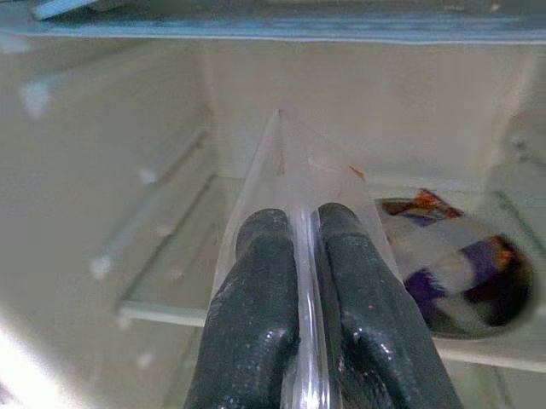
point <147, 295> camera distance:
0.29 meters
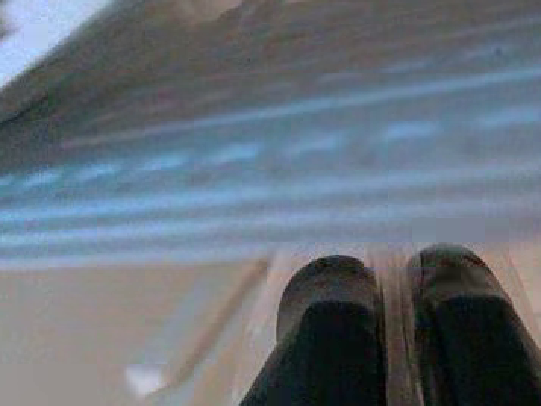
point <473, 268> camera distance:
0.08 meters
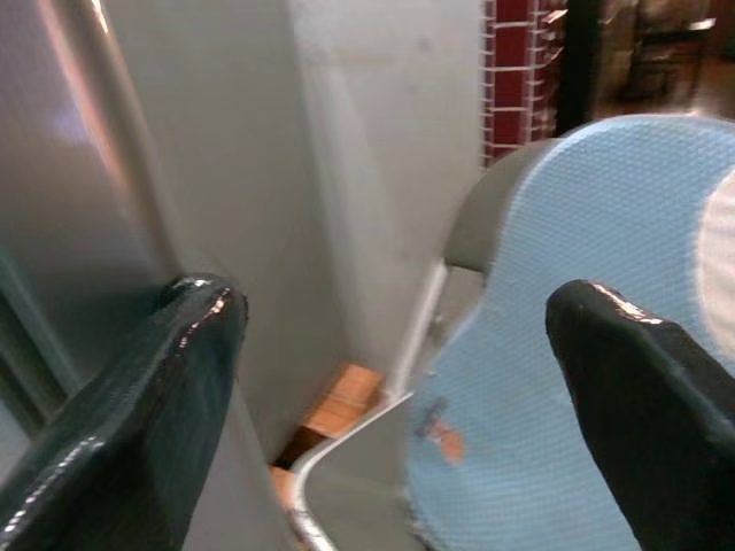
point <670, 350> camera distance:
0.07 meters
